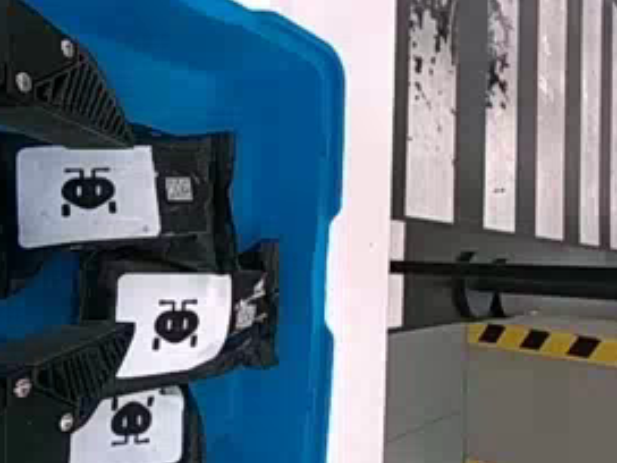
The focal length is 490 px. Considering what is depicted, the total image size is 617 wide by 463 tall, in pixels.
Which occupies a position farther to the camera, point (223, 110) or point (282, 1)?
point (282, 1)

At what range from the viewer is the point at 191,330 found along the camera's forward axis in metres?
0.277

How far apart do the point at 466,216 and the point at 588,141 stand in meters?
2.192

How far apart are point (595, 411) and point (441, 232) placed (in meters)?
0.899

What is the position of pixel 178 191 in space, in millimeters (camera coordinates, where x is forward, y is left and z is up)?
(264, 70, 21)

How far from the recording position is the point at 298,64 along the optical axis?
0.345 m

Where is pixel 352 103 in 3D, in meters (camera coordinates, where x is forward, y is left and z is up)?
(0.489, -0.043, 0.127)

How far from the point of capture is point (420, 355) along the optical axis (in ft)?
6.586

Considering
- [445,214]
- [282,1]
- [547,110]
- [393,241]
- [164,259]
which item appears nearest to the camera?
[164,259]

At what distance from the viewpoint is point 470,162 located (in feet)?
7.706

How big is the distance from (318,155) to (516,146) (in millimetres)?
2700

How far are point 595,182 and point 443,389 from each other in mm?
2737

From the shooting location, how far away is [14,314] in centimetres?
26.3

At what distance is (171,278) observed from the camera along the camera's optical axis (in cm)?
26.8

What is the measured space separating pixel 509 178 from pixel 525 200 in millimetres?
269

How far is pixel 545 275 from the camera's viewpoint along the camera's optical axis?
1.363 metres

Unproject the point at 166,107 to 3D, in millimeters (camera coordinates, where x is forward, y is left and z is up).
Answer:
(335, 97, 85)

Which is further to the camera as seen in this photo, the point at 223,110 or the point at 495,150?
the point at 495,150

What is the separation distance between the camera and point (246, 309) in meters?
0.305

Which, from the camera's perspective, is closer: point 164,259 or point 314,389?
point 164,259

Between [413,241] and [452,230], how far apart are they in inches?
12.87

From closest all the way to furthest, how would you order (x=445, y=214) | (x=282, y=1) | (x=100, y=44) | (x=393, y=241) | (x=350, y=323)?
(x=100, y=44) < (x=282, y=1) < (x=350, y=323) < (x=393, y=241) < (x=445, y=214)

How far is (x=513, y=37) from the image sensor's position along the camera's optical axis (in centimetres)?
278.0
